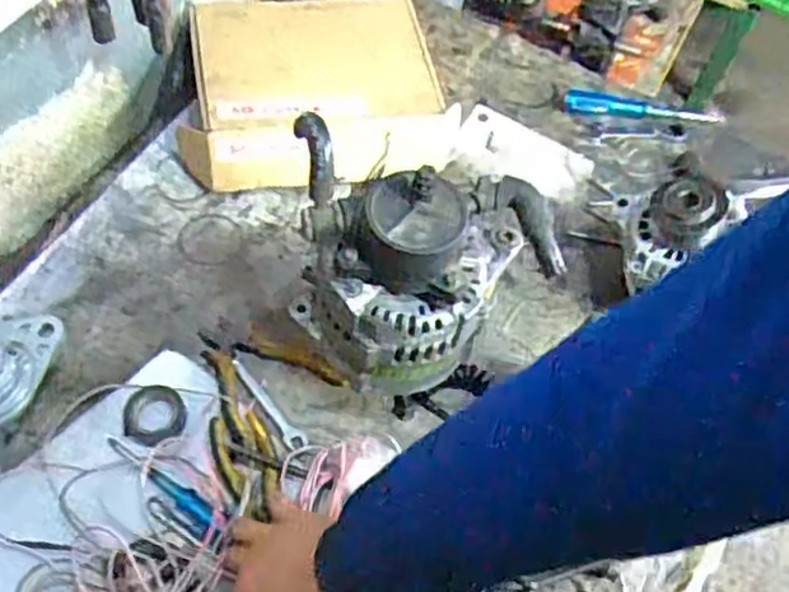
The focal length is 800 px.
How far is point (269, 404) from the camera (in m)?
0.770
